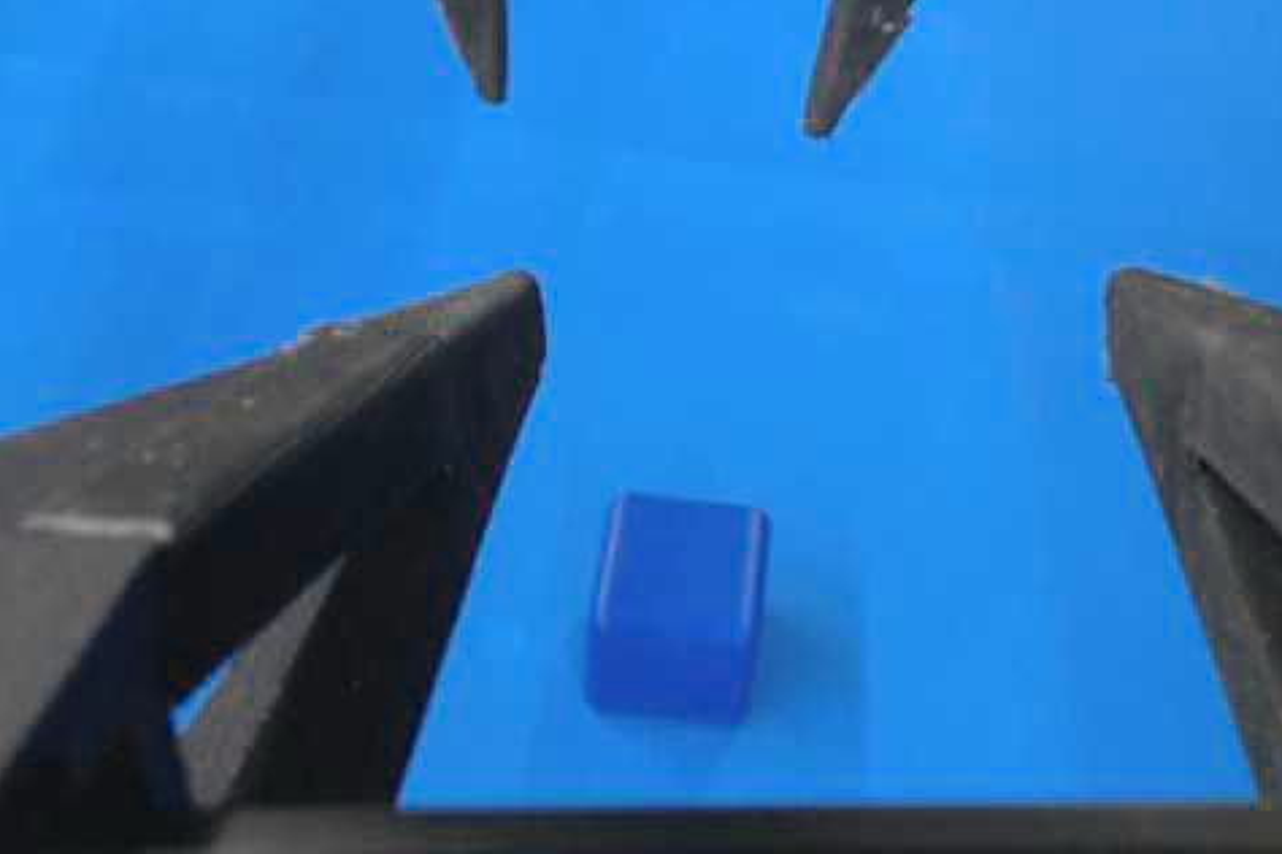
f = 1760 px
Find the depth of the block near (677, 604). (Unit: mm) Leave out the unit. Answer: 405
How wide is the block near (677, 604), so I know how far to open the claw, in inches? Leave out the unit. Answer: 1.5
